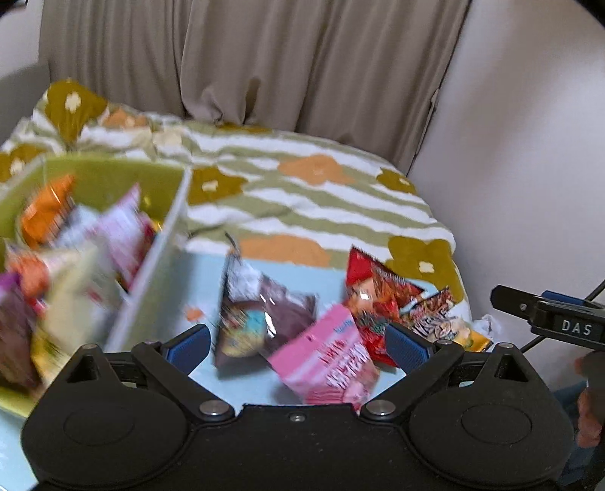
> what depth is the point at (276, 62) at
Roughly is fine.
103 centimetres
> Say how far the point at (106, 266) is from the point at (230, 125). Roughly is fine.
124 centimetres
> Say how much deeper the point at (230, 125) sits than the point at (106, 266). Roughly is fine.
104 centimetres
